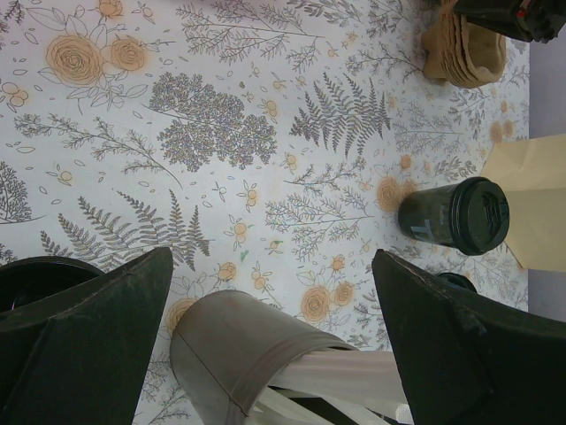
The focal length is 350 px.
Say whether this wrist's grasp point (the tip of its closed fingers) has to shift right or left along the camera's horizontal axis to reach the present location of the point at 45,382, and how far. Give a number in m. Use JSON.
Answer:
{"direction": "left", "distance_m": 0.045}

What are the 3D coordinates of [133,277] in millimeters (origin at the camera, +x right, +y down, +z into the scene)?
(-46, 20, 111)

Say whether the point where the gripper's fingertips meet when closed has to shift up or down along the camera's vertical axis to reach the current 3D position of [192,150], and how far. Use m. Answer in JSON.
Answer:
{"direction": "up", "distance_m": 0.079}

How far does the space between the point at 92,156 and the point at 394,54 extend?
1.277ft

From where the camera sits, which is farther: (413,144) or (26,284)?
(413,144)

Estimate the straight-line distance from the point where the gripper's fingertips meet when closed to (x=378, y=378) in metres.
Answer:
0.070

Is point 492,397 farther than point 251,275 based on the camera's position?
No

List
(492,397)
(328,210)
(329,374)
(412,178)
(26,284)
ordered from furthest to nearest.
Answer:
1. (412,178)
2. (328,210)
3. (26,284)
4. (329,374)
5. (492,397)

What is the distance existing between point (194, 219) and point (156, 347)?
11.9 centimetres

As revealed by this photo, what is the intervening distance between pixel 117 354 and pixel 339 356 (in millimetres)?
115

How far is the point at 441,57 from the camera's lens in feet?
1.447

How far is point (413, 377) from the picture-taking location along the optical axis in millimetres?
108

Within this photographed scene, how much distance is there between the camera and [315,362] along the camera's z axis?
0.184 meters

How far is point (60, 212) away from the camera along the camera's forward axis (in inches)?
10.64

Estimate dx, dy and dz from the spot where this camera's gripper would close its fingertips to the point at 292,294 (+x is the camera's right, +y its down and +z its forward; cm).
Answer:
(1.9, 6.8, 22.9)

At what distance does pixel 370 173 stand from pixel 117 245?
0.301 metres

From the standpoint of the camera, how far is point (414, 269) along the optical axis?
0.116 metres

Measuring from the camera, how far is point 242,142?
1.140 feet

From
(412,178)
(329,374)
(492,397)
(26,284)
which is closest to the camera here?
(492,397)

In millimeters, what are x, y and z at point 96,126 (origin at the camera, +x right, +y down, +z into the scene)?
(-147, -73, 282)

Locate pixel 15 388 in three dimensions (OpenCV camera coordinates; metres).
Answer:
(-0.047, 0.031, 0.062)

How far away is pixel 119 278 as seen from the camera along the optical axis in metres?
0.104

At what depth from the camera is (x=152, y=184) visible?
305 millimetres

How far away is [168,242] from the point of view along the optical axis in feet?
1.024

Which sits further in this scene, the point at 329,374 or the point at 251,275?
the point at 251,275

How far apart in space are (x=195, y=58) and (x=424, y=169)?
1.111 ft

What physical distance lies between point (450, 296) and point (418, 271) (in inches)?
0.88
